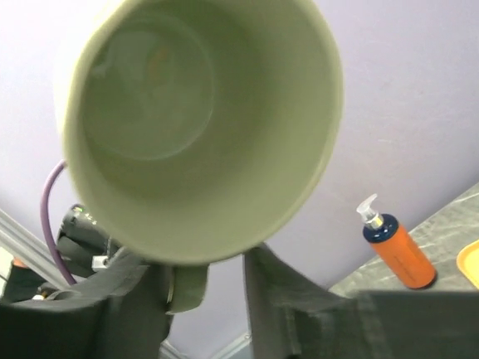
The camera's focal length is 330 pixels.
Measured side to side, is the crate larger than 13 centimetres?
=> No crate visible.
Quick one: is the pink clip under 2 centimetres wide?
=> Not in the image.
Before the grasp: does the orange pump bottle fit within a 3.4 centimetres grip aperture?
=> No.
